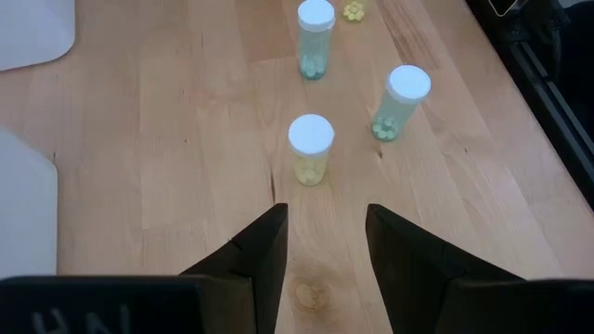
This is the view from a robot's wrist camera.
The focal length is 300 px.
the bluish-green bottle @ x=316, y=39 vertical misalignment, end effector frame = 7 cm up
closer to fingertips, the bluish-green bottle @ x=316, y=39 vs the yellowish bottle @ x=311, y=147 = the yellowish bottle
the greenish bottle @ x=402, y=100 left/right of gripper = right
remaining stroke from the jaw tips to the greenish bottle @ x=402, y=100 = 10 cm
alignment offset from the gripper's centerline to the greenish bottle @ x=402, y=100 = 6 cm right; 3 cm up
